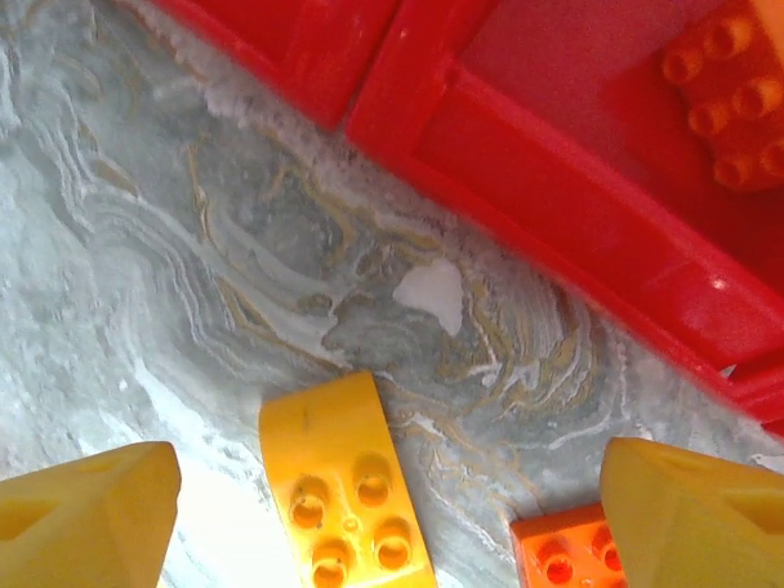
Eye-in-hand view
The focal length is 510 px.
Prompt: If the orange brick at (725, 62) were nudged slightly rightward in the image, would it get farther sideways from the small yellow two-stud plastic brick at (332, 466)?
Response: yes

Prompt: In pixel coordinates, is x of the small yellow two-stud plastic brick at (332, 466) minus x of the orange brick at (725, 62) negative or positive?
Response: negative

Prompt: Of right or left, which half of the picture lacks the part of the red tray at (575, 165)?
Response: left

